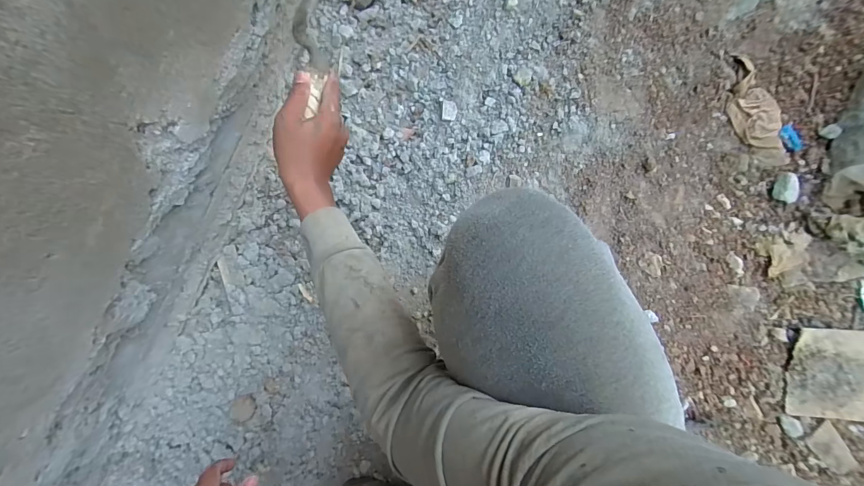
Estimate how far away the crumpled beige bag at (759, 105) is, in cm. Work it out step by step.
Endpoints: (730, 55), (778, 166)
True span ≈ 20.9 cm
Span in pixels = √((778 − 730)² + (166 − 55)²) = 121 px
Focal length ≈ 370 px
Distance = focal length × true span ÷ span in pixels = 370 × 20.9 ÷ 121 = 63.9 cm
